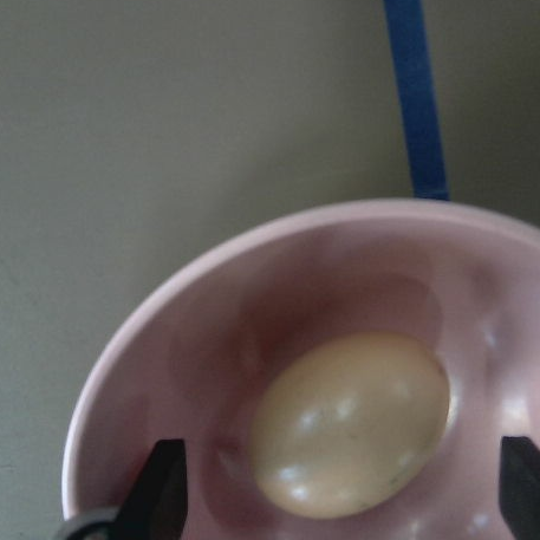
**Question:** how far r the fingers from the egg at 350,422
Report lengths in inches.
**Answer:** It's 1.2 in.

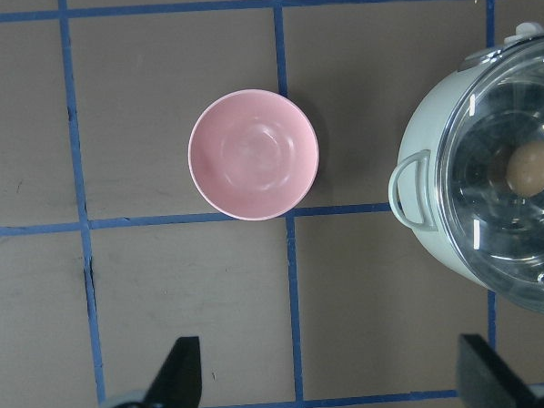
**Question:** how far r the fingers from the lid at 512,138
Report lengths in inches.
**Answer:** It's 14.8 in.

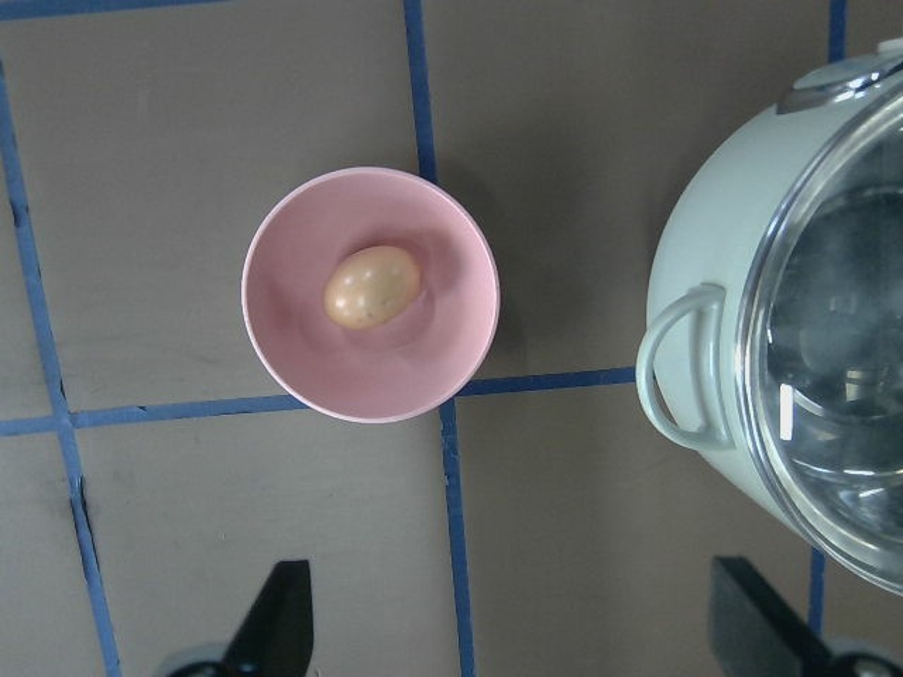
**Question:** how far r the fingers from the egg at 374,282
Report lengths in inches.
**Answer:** It's 8.9 in.

